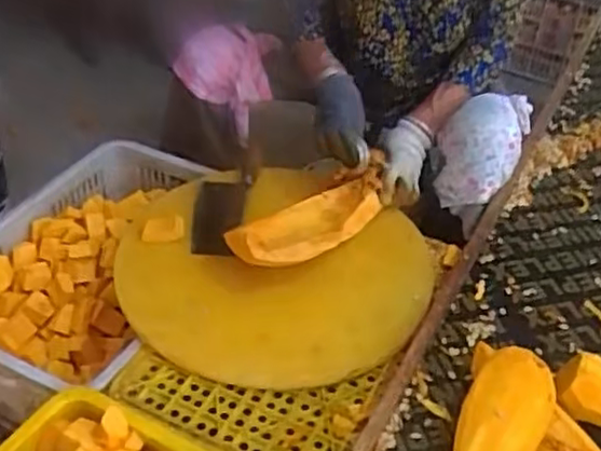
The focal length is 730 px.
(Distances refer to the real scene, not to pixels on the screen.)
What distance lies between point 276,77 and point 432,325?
1.811 feet

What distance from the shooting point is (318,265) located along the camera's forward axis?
3.519ft

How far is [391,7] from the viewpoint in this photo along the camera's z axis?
128.3 cm

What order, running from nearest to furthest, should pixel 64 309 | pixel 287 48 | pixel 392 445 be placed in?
pixel 392 445 < pixel 64 309 < pixel 287 48

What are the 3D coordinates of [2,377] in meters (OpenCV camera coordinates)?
(-0.409, 0.208, 0.972)

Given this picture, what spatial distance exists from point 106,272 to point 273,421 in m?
0.408

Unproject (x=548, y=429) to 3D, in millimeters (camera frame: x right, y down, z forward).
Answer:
(283, 234, 830)

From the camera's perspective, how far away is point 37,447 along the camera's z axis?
2.818 ft

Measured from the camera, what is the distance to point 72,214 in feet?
3.919

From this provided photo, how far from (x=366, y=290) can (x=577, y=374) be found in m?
0.300

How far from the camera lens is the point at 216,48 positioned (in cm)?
118.3

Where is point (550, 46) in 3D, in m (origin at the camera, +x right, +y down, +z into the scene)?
(0.762, -0.543, 2.284)

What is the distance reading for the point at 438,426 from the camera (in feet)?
2.900

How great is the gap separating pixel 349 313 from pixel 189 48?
1.716 feet

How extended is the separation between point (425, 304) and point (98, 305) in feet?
1.671

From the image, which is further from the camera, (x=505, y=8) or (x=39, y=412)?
(x=505, y=8)

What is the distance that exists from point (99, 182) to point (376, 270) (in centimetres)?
55.2

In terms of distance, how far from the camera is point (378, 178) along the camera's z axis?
45.81 inches

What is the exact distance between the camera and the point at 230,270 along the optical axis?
1.074m

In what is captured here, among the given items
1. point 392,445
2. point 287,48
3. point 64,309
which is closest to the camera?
point 392,445

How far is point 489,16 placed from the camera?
1270 mm

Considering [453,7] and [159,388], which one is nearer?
[159,388]

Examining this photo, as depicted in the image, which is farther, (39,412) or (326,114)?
(326,114)
